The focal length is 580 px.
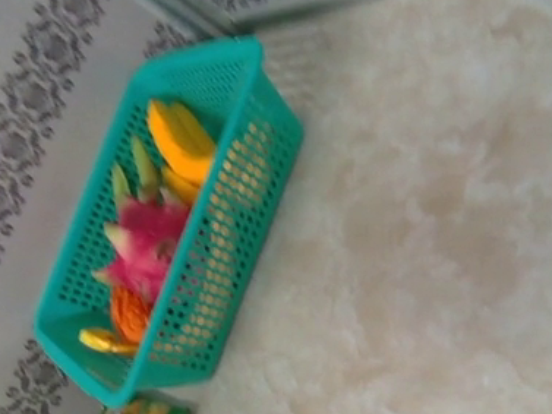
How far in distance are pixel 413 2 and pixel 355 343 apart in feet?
1.054

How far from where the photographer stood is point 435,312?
1.354 ft

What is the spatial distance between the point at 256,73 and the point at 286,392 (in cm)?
27.5

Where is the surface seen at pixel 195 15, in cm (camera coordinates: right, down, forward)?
(-10.2, -23.8, 74.2)

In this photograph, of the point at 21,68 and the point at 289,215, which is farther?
the point at 21,68

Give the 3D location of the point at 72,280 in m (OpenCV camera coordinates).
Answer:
(-0.243, 0.087, 0.669)

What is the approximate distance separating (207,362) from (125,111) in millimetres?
326

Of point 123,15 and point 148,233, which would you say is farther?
point 123,15

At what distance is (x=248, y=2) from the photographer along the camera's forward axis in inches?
27.58

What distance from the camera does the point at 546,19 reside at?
0.446 m

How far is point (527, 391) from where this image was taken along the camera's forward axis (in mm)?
346

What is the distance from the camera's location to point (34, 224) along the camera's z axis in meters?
0.654

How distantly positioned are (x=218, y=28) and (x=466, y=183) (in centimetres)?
44.2

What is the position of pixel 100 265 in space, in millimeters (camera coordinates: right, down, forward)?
(-214, 71, 687)

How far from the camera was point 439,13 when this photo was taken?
528 mm

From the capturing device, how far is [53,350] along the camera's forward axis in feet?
1.946

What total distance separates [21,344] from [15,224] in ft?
0.470

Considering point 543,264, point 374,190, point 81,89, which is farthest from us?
point 81,89

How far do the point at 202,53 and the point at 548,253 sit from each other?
382mm

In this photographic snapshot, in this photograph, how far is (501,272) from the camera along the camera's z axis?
15.34 inches

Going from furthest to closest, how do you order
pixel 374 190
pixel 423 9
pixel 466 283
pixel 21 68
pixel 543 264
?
pixel 21 68 > pixel 423 9 > pixel 374 190 > pixel 466 283 > pixel 543 264

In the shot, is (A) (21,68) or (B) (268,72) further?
(B) (268,72)

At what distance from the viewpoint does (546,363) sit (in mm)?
346
